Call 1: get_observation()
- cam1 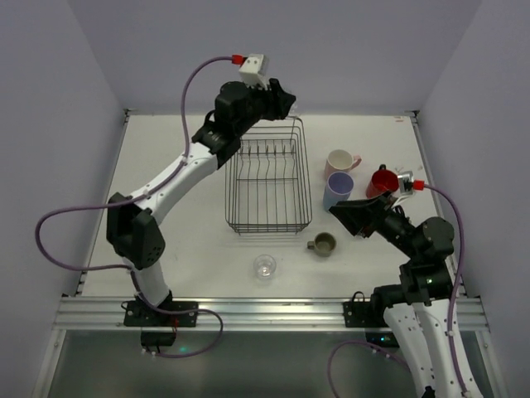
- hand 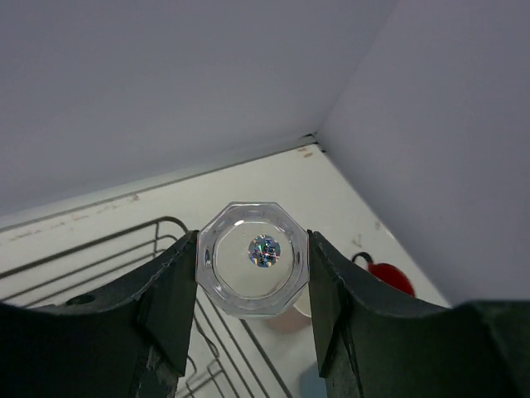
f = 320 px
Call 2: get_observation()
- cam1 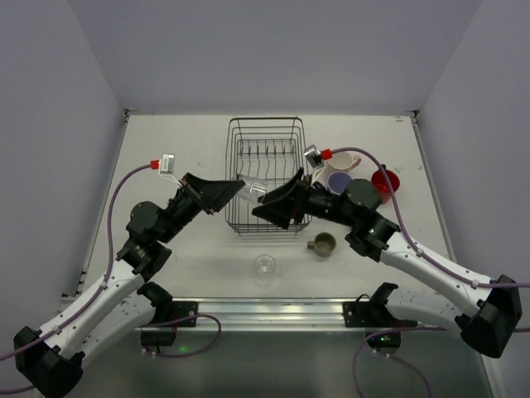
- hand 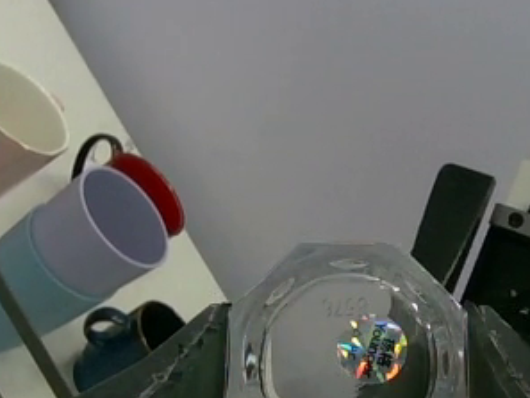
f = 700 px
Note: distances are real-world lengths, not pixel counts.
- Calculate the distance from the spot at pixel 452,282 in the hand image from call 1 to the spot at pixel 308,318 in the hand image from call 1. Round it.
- 44 centimeters.
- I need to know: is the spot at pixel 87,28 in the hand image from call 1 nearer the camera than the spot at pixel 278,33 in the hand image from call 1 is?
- Yes.
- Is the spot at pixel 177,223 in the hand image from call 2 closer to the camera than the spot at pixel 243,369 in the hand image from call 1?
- No.
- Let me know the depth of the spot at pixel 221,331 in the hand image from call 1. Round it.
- 46 centimeters.
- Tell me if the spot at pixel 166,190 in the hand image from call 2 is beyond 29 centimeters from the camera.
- Yes.
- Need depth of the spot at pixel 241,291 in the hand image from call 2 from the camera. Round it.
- 90 centimeters.
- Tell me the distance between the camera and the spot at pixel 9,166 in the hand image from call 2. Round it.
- 53 centimeters.
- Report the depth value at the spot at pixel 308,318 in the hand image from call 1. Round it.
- 41 centimeters.
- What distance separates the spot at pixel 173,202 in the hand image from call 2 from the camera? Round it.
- 71 centimeters.
